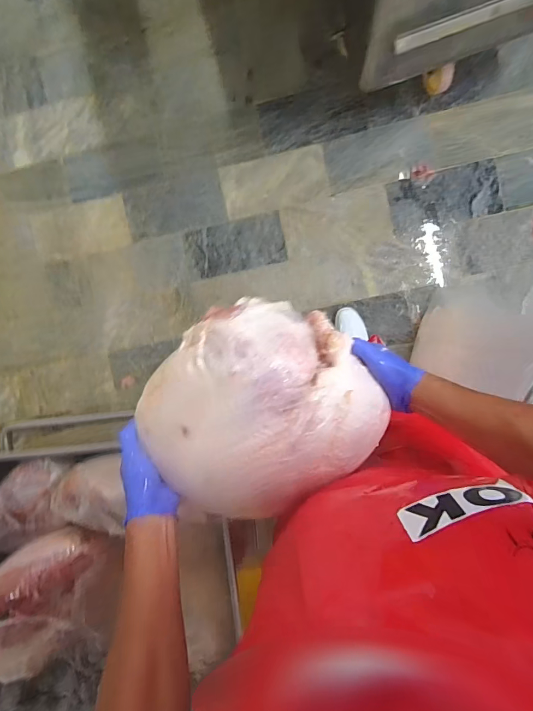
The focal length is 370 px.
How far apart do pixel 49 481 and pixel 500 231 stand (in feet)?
5.32

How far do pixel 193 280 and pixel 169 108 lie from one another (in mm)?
646

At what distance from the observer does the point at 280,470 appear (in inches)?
18.47

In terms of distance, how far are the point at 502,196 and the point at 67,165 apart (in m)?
1.63

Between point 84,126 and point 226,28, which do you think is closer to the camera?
point 226,28

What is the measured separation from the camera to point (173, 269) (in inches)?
56.96

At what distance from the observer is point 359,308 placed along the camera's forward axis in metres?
1.41

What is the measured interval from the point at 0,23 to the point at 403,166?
1.73 m

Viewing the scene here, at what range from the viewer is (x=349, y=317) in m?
1.36

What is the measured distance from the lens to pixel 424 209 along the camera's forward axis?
135.1cm

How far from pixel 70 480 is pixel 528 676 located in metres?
0.83

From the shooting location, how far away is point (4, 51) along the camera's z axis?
1.54 m

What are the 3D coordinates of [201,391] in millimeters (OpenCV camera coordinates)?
(-76, 43, 437)

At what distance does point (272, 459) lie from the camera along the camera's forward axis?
0.45 metres

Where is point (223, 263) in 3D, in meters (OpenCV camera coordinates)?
(-0.167, -0.359, 1.444)

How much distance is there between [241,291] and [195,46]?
88.0 centimetres

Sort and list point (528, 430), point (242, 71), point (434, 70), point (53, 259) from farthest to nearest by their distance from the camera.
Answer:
point (53, 259), point (242, 71), point (434, 70), point (528, 430)

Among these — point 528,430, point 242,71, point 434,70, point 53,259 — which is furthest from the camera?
point 53,259

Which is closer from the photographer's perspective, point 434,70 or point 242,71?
point 434,70

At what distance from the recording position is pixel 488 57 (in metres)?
1.32

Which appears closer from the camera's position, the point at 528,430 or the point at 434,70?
the point at 528,430

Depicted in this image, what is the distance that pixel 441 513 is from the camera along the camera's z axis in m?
0.25

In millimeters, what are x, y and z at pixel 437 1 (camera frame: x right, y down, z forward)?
(507, -1048, 1097)
